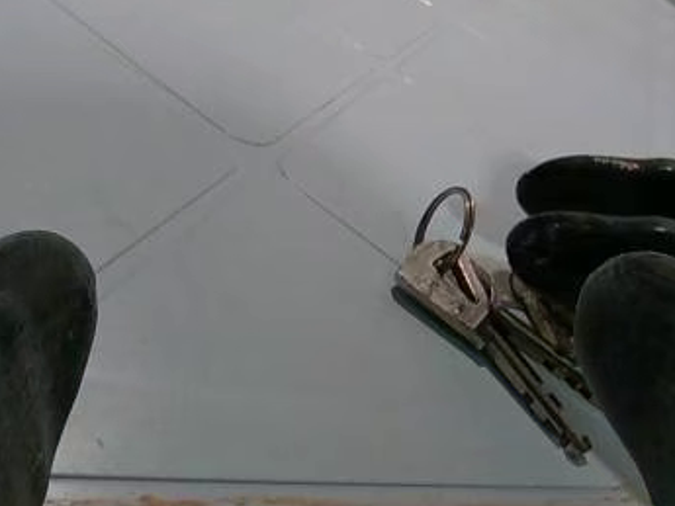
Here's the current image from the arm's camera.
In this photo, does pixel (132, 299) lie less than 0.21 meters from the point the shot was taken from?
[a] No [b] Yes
b
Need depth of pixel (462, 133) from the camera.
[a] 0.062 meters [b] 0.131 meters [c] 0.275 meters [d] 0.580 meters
c
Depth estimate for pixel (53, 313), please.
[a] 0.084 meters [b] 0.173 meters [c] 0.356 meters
a
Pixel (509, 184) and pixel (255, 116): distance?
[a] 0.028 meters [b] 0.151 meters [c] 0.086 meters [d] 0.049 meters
c
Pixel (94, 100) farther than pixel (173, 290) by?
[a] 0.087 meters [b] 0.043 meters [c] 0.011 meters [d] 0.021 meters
b
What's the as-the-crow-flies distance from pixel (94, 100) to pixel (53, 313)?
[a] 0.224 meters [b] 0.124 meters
b
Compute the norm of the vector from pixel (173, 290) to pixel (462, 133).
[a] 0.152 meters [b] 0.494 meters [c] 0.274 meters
a
